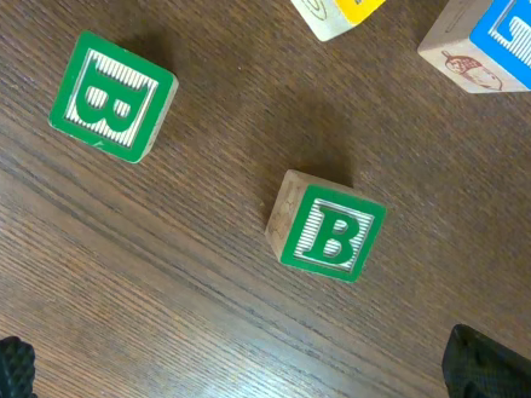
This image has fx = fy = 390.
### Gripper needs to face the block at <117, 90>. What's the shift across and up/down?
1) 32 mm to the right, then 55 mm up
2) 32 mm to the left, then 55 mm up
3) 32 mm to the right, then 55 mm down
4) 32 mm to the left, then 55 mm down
2)

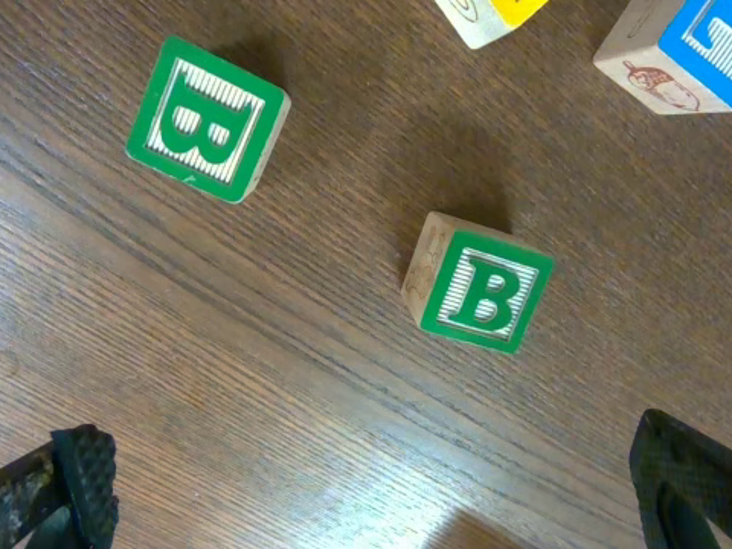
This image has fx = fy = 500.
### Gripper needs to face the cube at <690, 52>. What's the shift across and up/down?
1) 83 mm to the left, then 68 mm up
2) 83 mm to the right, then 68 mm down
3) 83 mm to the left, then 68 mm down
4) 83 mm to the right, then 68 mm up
4)

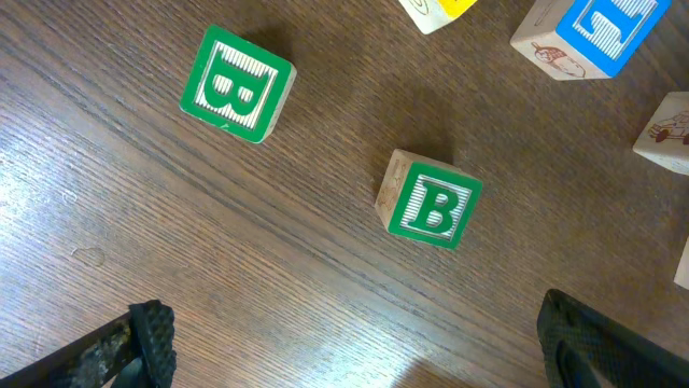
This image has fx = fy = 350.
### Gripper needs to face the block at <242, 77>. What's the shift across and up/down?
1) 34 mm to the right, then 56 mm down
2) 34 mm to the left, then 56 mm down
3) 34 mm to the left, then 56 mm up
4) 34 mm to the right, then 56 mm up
3)

